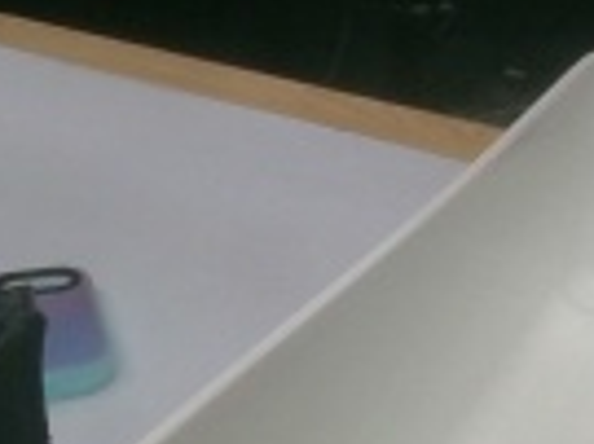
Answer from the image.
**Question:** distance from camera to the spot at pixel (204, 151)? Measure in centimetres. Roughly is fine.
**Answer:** Around 49 cm.

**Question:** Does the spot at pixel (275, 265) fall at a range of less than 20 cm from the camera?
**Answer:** no

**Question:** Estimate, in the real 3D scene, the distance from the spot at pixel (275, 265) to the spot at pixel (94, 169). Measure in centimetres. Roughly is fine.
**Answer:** Approximately 13 cm.

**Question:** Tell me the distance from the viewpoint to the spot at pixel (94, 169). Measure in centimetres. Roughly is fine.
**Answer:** 48 cm or so.

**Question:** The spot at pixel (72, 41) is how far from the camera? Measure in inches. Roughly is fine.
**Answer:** Roughly 28 in from the viewpoint.

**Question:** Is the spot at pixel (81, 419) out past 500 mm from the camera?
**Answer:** no

